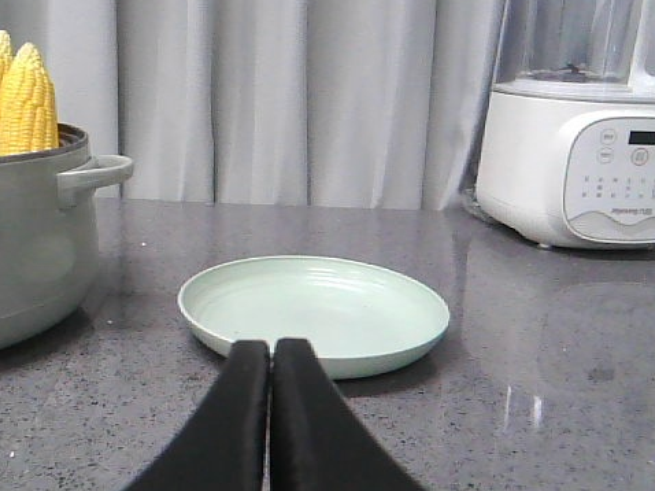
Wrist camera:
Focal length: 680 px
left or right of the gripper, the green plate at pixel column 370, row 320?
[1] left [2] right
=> [2]
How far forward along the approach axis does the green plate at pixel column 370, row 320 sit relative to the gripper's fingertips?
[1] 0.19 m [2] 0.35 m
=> [2]
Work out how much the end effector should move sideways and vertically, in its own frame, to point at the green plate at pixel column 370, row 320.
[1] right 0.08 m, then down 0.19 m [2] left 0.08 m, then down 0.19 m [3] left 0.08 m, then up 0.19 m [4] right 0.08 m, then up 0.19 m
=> [1]
